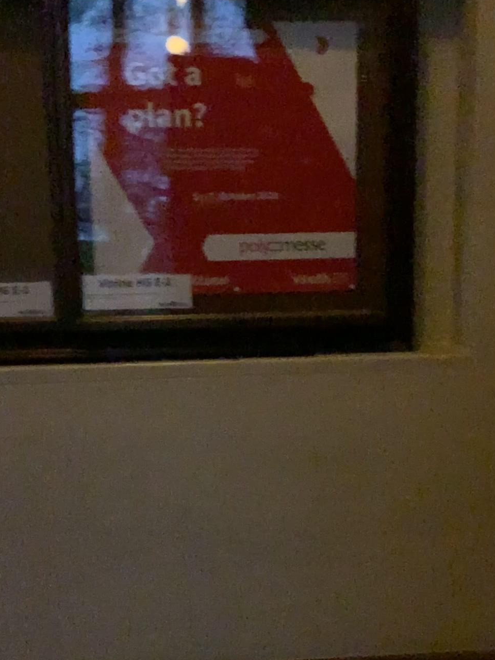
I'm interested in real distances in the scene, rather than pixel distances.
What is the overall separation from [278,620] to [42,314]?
926mm

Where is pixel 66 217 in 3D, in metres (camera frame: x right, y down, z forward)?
(-0.42, -0.26, 1.92)

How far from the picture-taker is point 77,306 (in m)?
1.88

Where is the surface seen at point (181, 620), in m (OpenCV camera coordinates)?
(-0.16, 0.70, 1.98)

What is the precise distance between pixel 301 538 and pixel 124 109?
110 centimetres

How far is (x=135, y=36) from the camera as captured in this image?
1880 mm

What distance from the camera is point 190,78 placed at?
1.90 meters

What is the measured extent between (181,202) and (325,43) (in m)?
0.50

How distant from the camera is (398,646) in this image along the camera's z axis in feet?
6.59

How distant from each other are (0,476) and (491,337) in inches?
46.6

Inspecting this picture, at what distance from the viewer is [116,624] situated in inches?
77.7

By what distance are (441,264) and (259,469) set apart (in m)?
0.68

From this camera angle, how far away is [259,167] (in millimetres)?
1941

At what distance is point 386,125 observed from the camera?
186 centimetres

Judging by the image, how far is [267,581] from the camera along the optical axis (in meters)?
1.98

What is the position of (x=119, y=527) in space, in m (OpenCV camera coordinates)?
(-0.30, 0.46, 1.93)

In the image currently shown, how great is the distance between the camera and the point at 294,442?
192 cm

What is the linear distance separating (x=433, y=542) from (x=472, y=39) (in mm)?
1198
